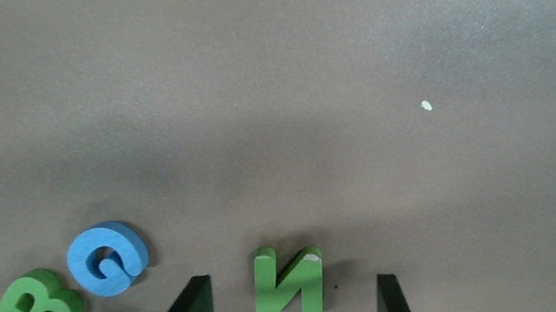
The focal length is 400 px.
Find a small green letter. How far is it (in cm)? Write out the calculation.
Pixel: (302, 275)
Opposite edges: (255, 284), (322, 284)
Apparent span = 322 - 255 = 67 px
Physical span ≈ 2.9 cm
Depth = focal length × physical span / apparent span = 400 × 2.9 / 67 = 17.3 cm
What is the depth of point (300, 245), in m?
0.178
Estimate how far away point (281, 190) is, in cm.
17.4
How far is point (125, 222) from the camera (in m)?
0.178
